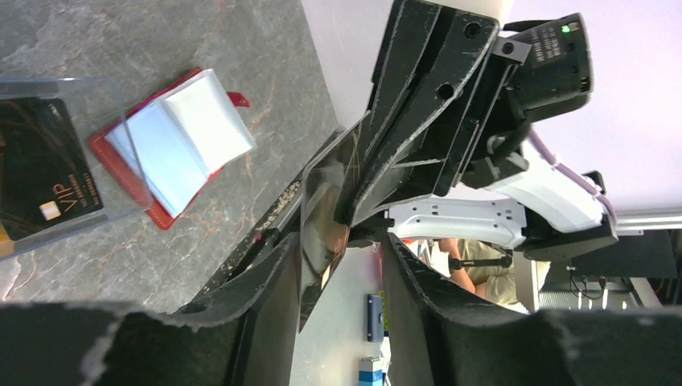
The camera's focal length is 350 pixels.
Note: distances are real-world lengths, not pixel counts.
How far are the point at 70,262 and the point at 144,116 from each other? 0.136 m
Under 0.3 m from the camera, the point at 406,86? Write 1 for yes and 0 for no. 1
Is the camera closer to the point at 133,208 than to the point at 70,262? Write 1 for yes and 0 for no. 0
What's the camera depth reading for the point at 305,54? 0.650 m
Estimate how far from the lens the point at 136,151 is. 0.301 m
